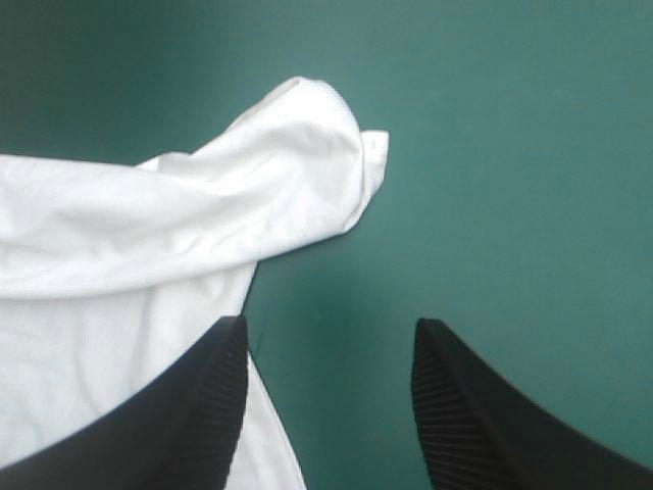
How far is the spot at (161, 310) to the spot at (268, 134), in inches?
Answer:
About 4.9 inches, straight-line.
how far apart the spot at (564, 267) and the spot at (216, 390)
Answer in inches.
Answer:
roughly 10.9 inches
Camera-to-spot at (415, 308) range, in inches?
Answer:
12.2 inches.
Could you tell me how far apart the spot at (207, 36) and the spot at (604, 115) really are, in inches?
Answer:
They're about 10.2 inches apart.
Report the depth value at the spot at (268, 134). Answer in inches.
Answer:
11.9 inches.
